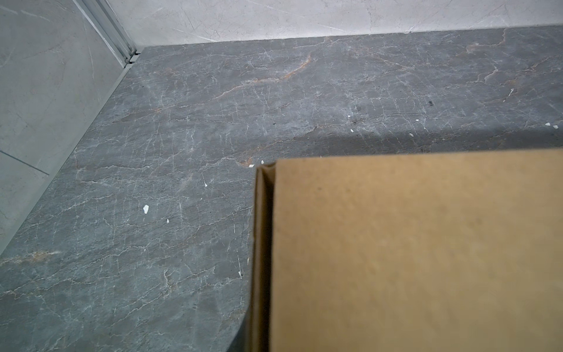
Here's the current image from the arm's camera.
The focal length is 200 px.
What is the depth value of the spot at pixel (371, 36)?
That's 358mm.
Let me check the distance from the spot at pixel (371, 36) to the spot at pixel (157, 99).
About 389mm.
Of the spot at pixel (213, 262) and the spot at pixel (157, 99), is the latter farther from the camera? (yes/no)
yes
Range to the spot at pixel (396, 52)?
Roughly 331mm.
